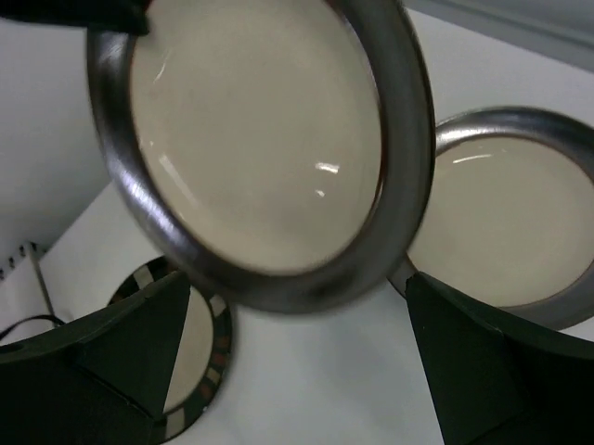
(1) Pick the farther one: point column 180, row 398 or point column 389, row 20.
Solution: point column 180, row 398
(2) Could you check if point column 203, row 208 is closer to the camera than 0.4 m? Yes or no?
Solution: Yes
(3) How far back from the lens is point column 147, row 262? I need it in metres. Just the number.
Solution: 0.495
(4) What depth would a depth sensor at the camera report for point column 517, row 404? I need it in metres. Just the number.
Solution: 0.074
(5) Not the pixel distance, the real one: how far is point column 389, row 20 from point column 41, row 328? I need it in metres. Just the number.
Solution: 0.662
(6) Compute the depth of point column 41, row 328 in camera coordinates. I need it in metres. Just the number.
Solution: 0.567
